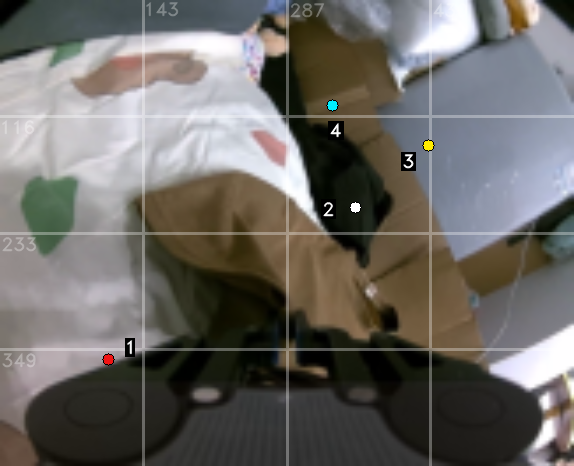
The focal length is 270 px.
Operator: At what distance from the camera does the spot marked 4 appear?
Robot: 53.2 cm
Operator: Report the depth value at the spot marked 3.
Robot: 51.7 cm
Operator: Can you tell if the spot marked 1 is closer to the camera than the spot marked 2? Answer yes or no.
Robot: yes
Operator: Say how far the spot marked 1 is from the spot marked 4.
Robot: 60.4 cm
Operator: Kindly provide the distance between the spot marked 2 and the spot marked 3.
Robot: 26.3 cm
